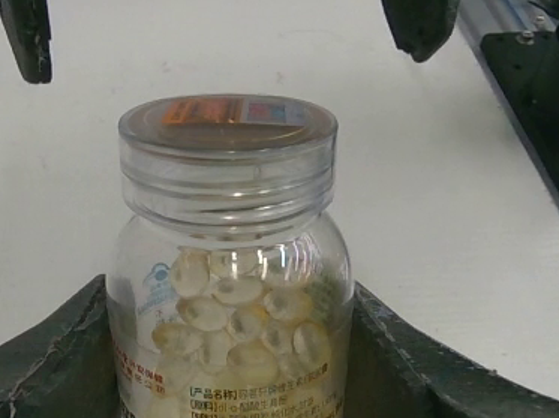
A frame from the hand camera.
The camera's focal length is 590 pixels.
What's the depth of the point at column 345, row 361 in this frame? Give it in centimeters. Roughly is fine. It's 12 cm away.
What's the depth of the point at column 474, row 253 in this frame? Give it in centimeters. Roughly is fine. It's 37 cm away.
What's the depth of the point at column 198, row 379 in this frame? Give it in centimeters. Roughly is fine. It's 10 cm away.
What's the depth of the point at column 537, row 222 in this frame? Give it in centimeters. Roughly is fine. It's 39 cm away.
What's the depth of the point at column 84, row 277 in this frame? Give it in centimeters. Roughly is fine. It's 35 cm away.
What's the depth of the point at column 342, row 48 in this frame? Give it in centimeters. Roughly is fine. It's 51 cm away.
